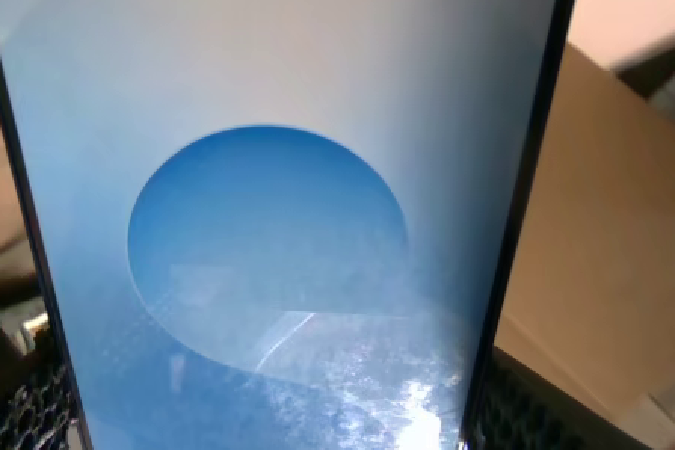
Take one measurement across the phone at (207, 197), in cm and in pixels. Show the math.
Actual span ≈ 7.7 cm
Opposite edges: (20, 197), (526, 197)
Span in the image = 526 - 20 = 506 px
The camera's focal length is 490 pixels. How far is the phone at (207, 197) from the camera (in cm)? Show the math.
Depth = focal length · actual span / span in the image = 490 · 7.7 / 506 = 7.5 cm
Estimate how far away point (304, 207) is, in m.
0.076
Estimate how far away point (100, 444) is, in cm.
9.6
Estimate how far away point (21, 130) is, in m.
0.072
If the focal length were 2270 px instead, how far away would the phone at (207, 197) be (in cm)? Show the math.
Depth = focal length · actual span / span in the image = 2270 · 7.7 / 506 = 34.5 cm
